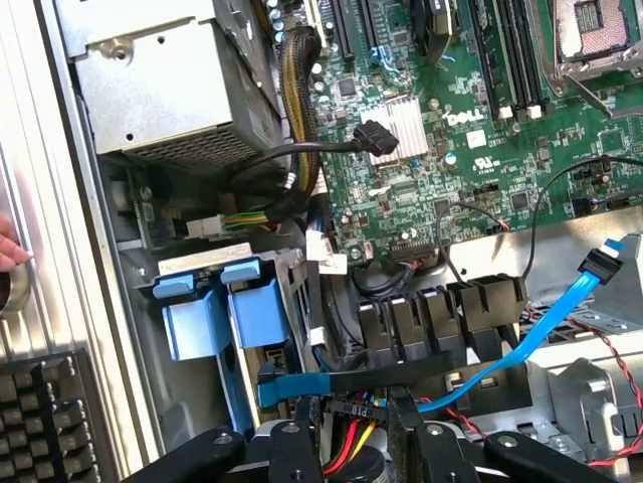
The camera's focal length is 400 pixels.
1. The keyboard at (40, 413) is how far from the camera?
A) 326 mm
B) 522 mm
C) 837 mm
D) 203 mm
A) 326 mm
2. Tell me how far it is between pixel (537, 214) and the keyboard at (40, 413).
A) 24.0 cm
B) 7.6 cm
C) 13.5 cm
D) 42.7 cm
D) 42.7 cm
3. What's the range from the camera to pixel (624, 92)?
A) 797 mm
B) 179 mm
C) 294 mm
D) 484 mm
C) 294 mm
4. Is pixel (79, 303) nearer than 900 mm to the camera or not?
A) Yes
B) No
A) Yes
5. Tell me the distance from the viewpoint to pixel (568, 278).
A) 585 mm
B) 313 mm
B) 313 mm
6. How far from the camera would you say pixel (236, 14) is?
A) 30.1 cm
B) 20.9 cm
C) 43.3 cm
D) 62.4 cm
B) 20.9 cm
